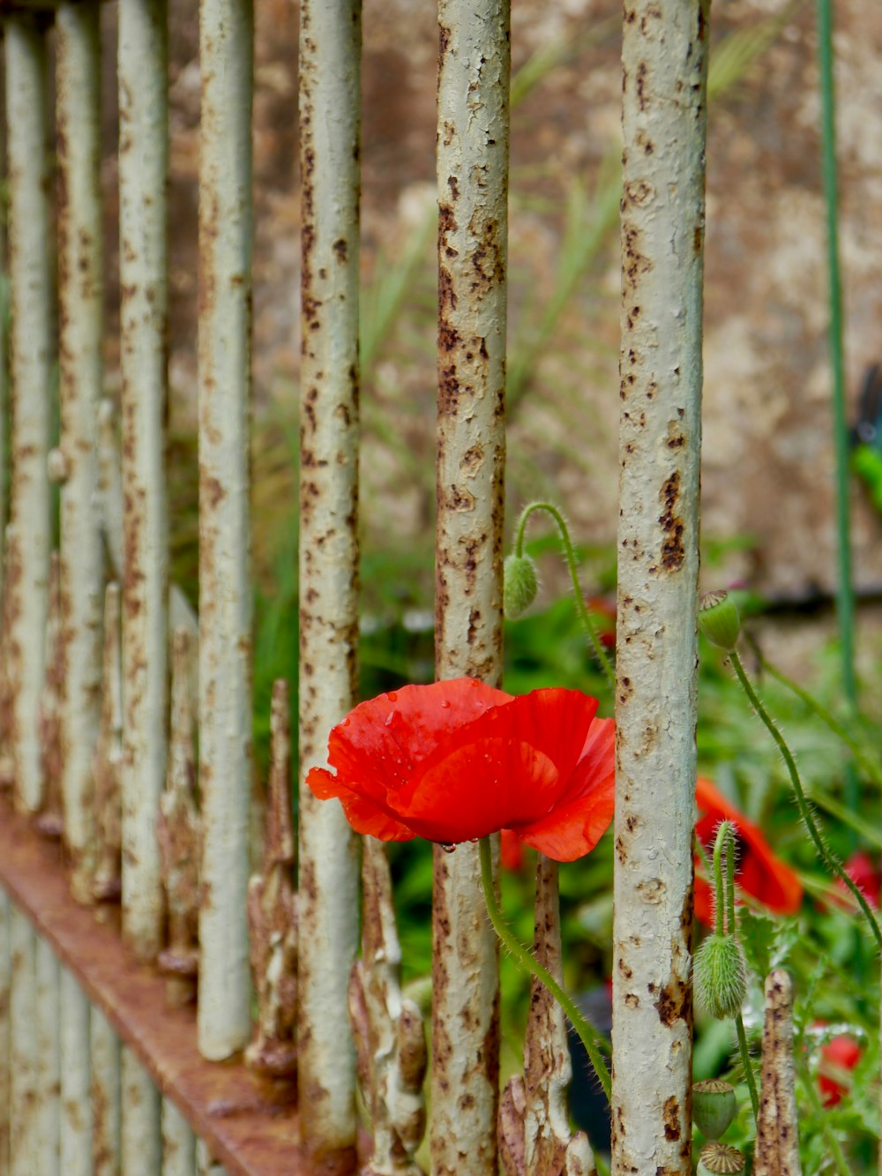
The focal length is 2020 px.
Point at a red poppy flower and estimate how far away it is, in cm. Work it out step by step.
Position in the image: (474, 767)
Edge pixels: (312, 769), (613, 774)
Apparent span = sqrt((613 - 312)^2 + (774 - 769)^2) = 301 px
Real span: about 7.2 cm
Depth = focal length * real span / apparent span = 2020 * 7.2 / 301 = 48.3 cm
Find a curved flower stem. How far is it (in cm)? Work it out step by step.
Position in the image: (542, 971)
Edge pixels: (479, 847), (610, 1094)
Apparent span = sqrt((610 - 479)^2 + (1094 - 847)^2) = 280 px
Real span: about 6.9 cm
Depth = focal length * real span / apparent span = 2020 * 6.9 / 280 = 49.8 cm
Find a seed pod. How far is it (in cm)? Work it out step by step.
Position in the image: (720, 977)
Edge pixels: (719, 935), (721, 1020)
Apparent span = sqrt((721 - 719)^2 + (1020 - 935)^2) = 85 px
Real span: about 2.0 cm
Depth = focal length * real span / apparent span = 2020 * 2.0 / 85 = 47.5 cm
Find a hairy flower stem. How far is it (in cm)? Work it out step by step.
Position in the image: (733, 929)
Edge pixels: (723, 821), (754, 1122)
Apparent span = sqrt((754 - 723)^2 + (1122 - 821)^2) = 303 px
Real span: about 7.1 cm
Depth = focal length * real span / apparent span = 2020 * 7.1 / 303 = 47.3 cm
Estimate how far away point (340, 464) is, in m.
0.600
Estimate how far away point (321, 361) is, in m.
0.596
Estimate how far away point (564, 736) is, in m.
0.488
